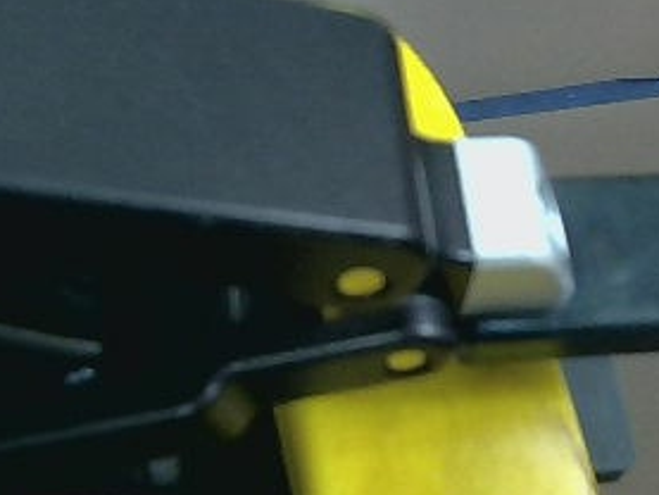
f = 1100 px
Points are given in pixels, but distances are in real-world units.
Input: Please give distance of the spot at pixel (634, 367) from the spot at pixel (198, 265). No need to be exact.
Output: About 32 centimetres
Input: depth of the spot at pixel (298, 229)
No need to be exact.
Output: About 10 centimetres
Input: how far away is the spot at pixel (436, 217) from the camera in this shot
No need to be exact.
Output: About 11 centimetres
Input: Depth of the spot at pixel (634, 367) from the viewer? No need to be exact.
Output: About 40 centimetres
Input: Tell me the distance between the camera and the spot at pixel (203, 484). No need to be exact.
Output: About 14 centimetres
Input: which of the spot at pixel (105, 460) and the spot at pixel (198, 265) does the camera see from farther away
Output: The spot at pixel (105, 460)
